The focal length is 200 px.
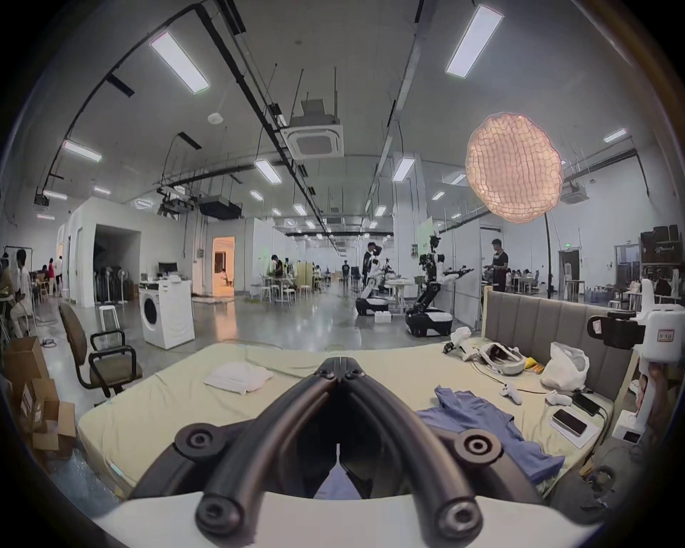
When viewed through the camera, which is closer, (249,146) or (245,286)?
(249,146)

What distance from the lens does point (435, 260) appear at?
2760 millimetres

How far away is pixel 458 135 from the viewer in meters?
4.509

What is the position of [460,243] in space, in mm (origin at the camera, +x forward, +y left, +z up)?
(3261, -2138, 565)

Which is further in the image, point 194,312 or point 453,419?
point 194,312

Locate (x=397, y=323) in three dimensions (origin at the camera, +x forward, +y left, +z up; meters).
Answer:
(3.682, -1.032, -0.915)

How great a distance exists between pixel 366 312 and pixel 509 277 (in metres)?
8.402

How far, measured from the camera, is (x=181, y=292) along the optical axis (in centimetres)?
209.7

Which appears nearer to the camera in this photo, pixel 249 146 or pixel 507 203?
pixel 507 203

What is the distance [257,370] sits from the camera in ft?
2.776

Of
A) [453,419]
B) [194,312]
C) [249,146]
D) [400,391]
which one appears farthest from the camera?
[249,146]

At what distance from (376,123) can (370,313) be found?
5190 millimetres

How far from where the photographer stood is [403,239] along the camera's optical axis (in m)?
6.339

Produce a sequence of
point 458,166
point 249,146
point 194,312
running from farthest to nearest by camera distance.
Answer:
1. point 458,166
2. point 249,146
3. point 194,312

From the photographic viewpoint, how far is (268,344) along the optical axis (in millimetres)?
2538

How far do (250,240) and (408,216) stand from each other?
5729mm

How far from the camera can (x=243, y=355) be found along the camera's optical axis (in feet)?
3.494

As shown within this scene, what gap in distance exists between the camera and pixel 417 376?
2.770 ft

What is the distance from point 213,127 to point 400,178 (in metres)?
5.703

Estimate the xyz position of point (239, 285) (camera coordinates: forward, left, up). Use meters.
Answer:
(6.915, 3.834, -0.387)

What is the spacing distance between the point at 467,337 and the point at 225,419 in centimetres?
124.7

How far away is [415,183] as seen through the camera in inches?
249.61

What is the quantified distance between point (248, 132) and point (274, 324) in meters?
5.536
